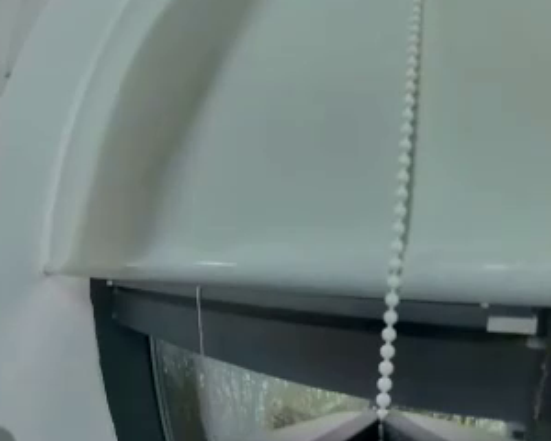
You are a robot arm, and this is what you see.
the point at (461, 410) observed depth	14 cm
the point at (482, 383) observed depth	13 cm
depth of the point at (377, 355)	19 cm
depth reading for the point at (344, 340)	22 cm
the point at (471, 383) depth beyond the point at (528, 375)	3 cm
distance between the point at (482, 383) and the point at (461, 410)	3 cm
